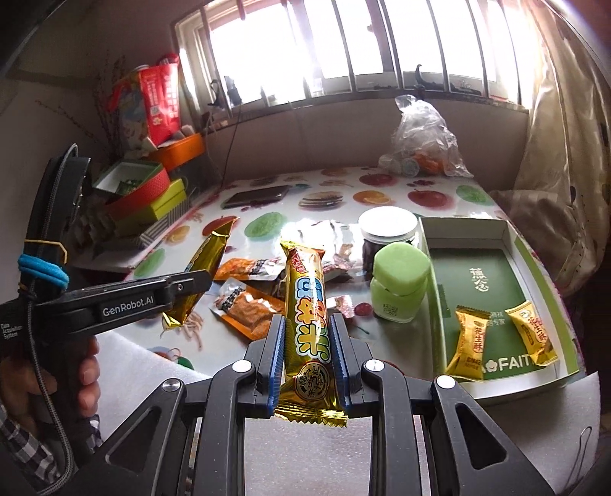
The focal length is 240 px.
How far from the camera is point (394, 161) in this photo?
20.48 inches

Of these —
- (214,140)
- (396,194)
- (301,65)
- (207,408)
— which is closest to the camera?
(207,408)

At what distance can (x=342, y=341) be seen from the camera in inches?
3.76

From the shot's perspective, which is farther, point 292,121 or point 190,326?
point 292,121

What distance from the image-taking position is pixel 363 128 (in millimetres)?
586

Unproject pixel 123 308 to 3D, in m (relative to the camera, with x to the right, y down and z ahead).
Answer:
(-0.089, 0.024, 0.089)

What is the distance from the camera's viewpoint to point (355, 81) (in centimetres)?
52.1

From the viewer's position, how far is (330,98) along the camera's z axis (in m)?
0.567

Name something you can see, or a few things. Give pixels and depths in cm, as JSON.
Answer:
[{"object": "white lid", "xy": [388, 228], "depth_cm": 24.8}, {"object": "plastic bag", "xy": [424, 137], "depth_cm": 43.3}, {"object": "green-floored box", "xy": [477, 267], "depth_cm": 24.1}, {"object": "pale green jar", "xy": [399, 282], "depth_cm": 18.5}, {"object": "phone", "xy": [256, 196], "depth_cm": 56.3}]

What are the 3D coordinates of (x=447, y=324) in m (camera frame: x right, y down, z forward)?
(0.143, 0.065, 0.198)

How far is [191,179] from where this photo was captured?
710mm

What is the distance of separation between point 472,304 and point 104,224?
1065mm

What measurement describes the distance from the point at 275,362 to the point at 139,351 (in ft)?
0.906

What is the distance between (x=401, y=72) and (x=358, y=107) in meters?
0.177

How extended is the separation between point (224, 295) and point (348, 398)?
25.8cm

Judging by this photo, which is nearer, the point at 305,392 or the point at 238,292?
the point at 305,392

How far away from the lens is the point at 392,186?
1.583ft

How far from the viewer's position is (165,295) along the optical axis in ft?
0.366
